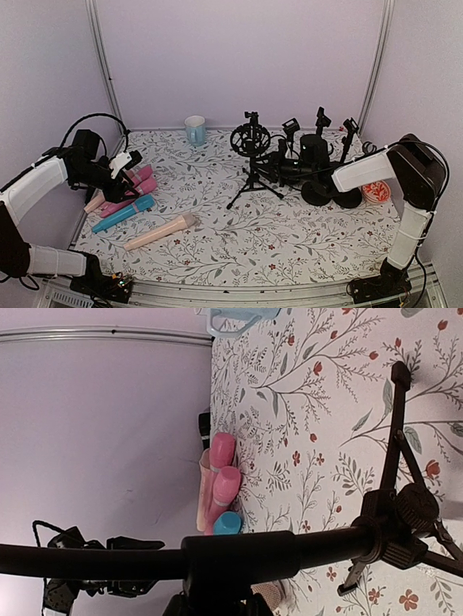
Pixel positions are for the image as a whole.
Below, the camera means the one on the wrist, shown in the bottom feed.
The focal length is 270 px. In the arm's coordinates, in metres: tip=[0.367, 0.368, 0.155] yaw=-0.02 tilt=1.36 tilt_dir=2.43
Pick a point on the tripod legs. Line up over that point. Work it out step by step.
Tripod legs: at (394, 516)
Spot straight below the gripper: (431, 556)
Gap right in the picture ≈ 0.015 m, ignoring height (the point only appears left of the landing spot because of the viewpoint)
Gap up in the picture ≈ 0.029 m
Picture right, in the arm's axes = (cos(yaw), sin(yaw)) = (cos(-0.02), sin(-0.02)) = (1.000, -0.020)
Picture up, in the arm's axes = (-sin(yaw), cos(yaw)) = (0.020, 1.000)
Move = gap right × picture right + gap up × picture up = 0.015 × (1.000, -0.020) + 0.029 × (0.020, 1.000) = (0.016, 0.029) m
New position = tip + move = (0.367, 0.368) + (0.016, 0.029) = (0.383, 0.397) m
Length of the move = √(0.016² + 0.029²) = 0.033 m
Lined up before the move (within 0.02 m)? 0.033 ≥ 0.02, so no
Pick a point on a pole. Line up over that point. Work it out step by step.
Pole: at (236, 556)
Spot straight below the gripper: (431, 556)
Gap right in the picture ≈ 0.016 m, ignoring height (the point only appears left of the landing spot because of the viewpoint)
Gap up in the picture ≈ 0.020 m
Picture right, in the arm's axes = (cos(yaw), sin(yaw)) = (cos(-0.02), sin(-0.02)) = (1.000, -0.020)
Picture up, in the arm's axes = (-sin(yaw), cos(yaw)) = (0.020, 1.000)
Move = gap right × picture right + gap up × picture up = 0.016 × (1.000, -0.020) + 0.020 × (0.020, 1.000) = (0.016, 0.020) m
New position = tip + move = (0.367, 0.368) + (0.016, 0.020) = (0.383, 0.388) m
Length of the move = √(0.016² + 0.020²) = 0.026 m
Lined up before the move (within 0.02 m)? 0.026 ≥ 0.02, so no
